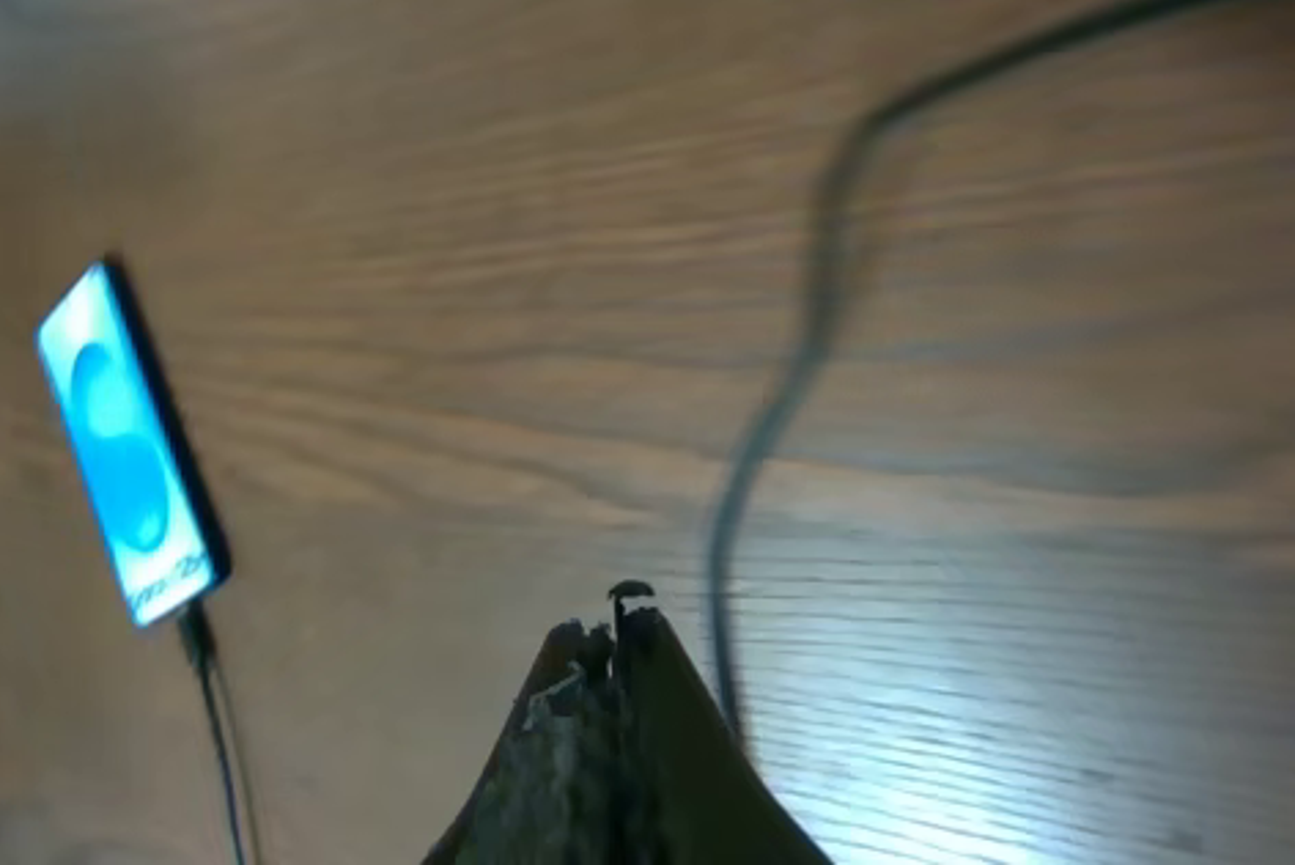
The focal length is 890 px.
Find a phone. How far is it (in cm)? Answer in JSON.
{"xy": [108, 383], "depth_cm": 40.1}
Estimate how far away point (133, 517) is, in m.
0.399
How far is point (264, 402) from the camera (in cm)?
35.8
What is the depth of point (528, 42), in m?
0.278
